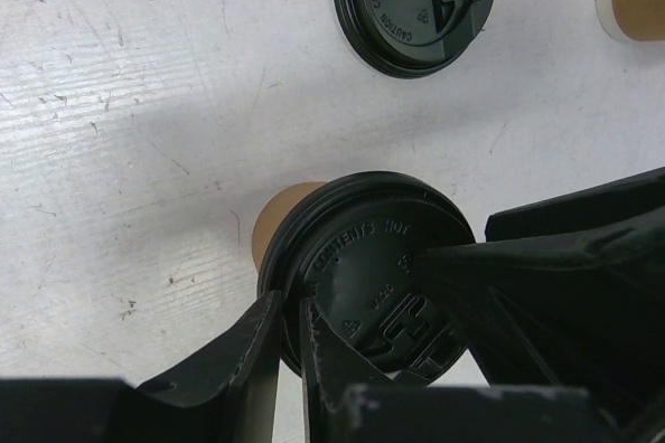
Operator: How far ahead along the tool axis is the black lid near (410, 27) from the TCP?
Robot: 6 inches
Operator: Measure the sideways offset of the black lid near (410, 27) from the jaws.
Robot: 2 inches right
